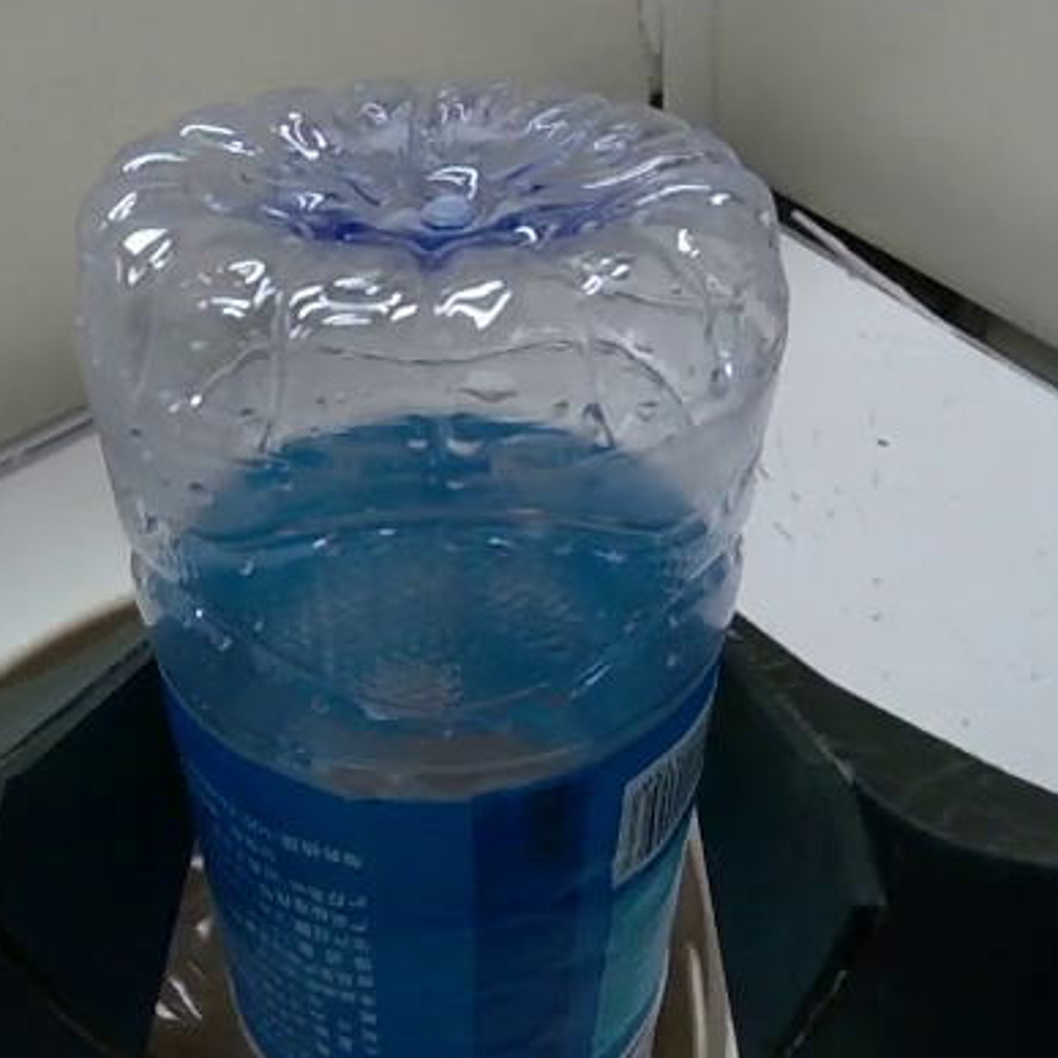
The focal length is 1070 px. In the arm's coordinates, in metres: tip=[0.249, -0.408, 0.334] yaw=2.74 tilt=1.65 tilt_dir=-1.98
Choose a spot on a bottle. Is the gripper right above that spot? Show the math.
Bottle: at (432, 353)
Spot straight below the gripper: (448, 621)
Error right in the image ~ 0.004 m
Error up in the image ~ 0.001 m
Image right, in the arm's axes = (cos(yaw), sin(yaw)) = (cos(2.74), sin(2.74)) = (-0.920, 0.391)
Image up, in the arm's axes = (-sin(yaw), cos(yaw)) = (-0.391, -0.920)
Move = error right * image right + error up * image up = 0.004 * (-0.920, 0.391) + 0.001 * (-0.391, -0.920) = (-0.004, 0.001) m
Target = tip + move = (0.249, -0.408) + (-0.004, 0.001) = (0.245, -0.407) m
Length of the move = sqrt((-0.004)**2 + 0.001**2) = 0.004 m
Lined up (within 0.02 m)? 0.004 < 0.02, so yes
